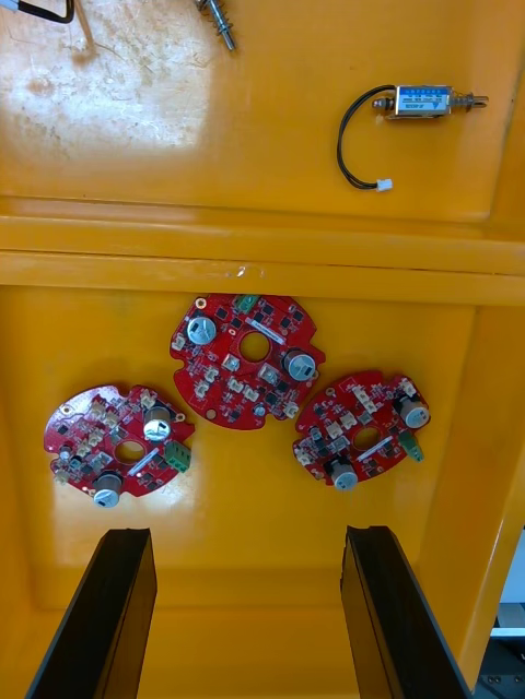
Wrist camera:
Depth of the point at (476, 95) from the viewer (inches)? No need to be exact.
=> 9 in
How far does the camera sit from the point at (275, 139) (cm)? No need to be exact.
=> 23 cm
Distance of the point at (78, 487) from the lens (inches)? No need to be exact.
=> 11 in
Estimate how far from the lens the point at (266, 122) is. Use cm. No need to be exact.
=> 23 cm
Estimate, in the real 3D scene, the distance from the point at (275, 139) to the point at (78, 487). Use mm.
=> 251 mm
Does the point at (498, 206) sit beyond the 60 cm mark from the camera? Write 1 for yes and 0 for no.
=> 0
